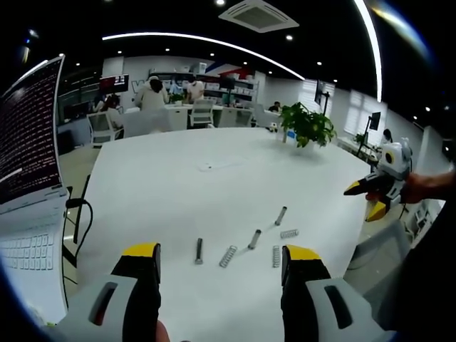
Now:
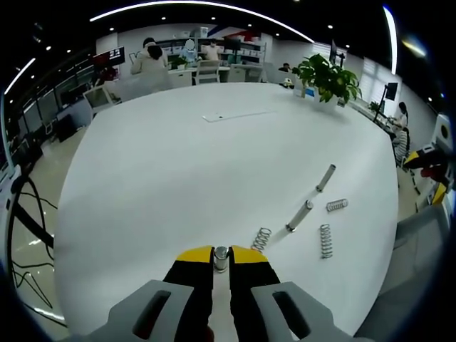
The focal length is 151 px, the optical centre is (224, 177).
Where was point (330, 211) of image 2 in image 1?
[283, 237]
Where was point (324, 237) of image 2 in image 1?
[275, 254]
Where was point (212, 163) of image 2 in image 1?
[202, 204]
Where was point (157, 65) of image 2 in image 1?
[157, 100]
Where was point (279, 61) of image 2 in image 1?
[271, 99]
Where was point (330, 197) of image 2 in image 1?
[284, 228]
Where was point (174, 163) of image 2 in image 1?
[175, 202]
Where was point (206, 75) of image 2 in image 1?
[201, 113]
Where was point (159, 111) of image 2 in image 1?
[161, 155]
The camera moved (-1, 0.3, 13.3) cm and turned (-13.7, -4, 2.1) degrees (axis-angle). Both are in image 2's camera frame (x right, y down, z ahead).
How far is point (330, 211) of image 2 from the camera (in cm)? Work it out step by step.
Match in image 1: (283, 237)
Lens distortion: too large to triangulate
Estimated depth ≈ 20.8 cm
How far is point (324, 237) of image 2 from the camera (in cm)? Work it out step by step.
Match in image 1: (275, 254)
Lens distortion: too large to triangulate
Estimated depth ≈ 17.6 cm
